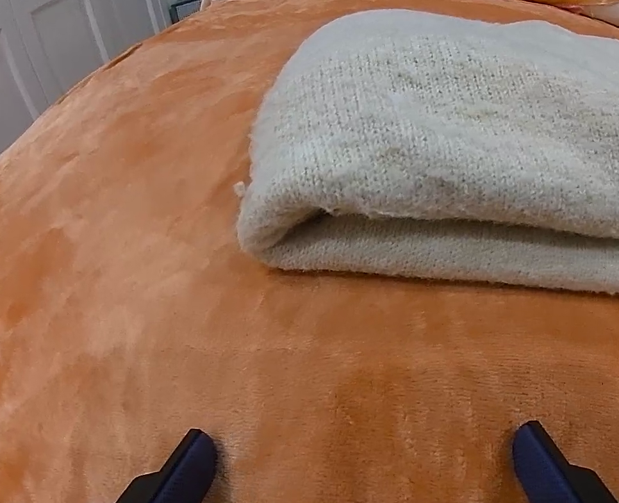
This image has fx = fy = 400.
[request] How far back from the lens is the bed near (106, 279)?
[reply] 162 mm.
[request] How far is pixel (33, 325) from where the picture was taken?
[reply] That's 151 mm.
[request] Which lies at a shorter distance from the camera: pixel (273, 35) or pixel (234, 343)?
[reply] Pixel (234, 343) sits closer.
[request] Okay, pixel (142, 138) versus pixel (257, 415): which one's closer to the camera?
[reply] Going with pixel (257, 415).
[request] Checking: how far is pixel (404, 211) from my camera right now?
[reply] I'd say 112 mm.
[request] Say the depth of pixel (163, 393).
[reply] It's 117 mm away.
